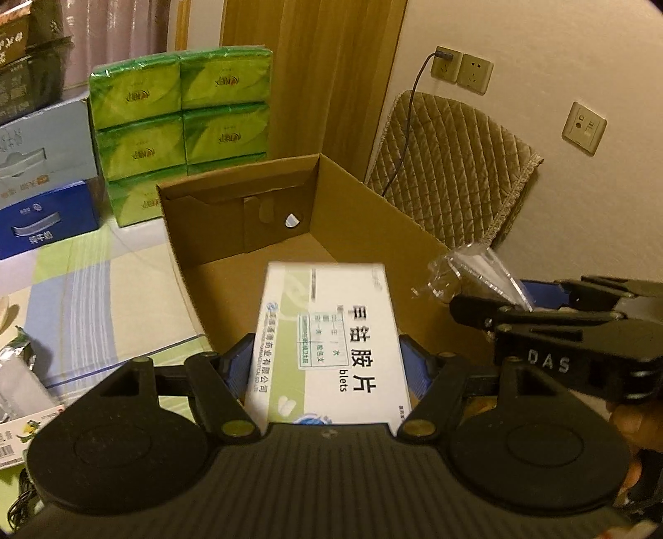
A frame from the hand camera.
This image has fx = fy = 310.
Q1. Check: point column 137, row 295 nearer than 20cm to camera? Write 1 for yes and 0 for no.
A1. 0

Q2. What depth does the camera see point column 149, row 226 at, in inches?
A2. The depth of point column 149, row 226 is 16.4in.

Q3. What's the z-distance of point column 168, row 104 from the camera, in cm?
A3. From the lens, point column 168, row 104 is about 33.2cm away.

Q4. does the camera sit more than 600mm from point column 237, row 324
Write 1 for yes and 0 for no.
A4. 0

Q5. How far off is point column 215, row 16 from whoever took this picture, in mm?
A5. From the viewpoint of this photo, point column 215, row 16 is 464mm away.

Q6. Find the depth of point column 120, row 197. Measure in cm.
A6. Point column 120, row 197 appears at a camera distance of 37.4cm.

